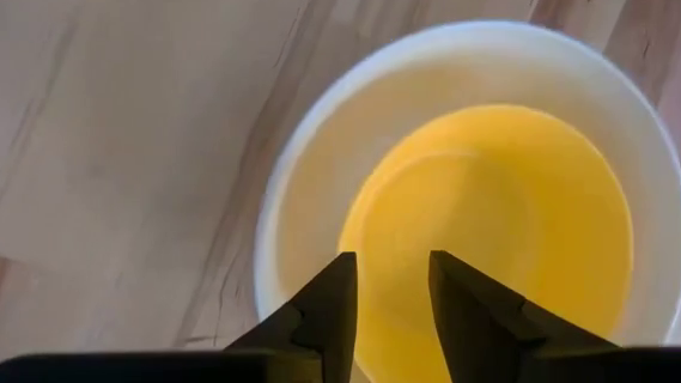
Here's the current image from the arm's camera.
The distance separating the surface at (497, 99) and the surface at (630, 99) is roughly 1.7 in.
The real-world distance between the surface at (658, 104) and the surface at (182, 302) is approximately 10.0 in.
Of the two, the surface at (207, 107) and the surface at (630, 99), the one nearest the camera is the surface at (630, 99).
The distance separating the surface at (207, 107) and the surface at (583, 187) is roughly 6.1 in.
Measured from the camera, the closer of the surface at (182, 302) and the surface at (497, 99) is the surface at (497, 99).
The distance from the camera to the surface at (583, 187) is 5.8 in.
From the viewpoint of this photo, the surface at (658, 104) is 7.7 in away.
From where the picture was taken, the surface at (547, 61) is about 4.9 in away.
